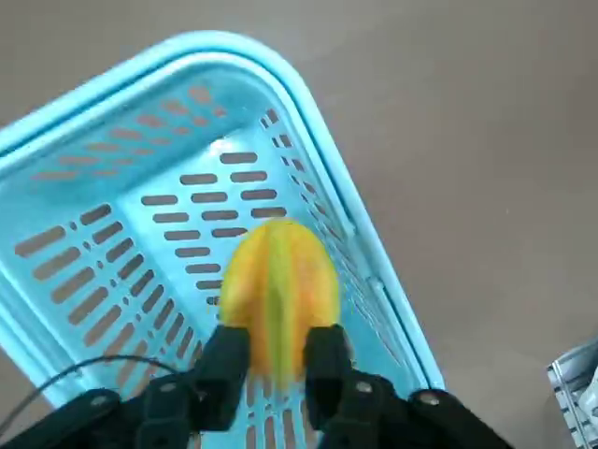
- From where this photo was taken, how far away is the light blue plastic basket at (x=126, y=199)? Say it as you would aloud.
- Three hundred sixty-seven millimetres
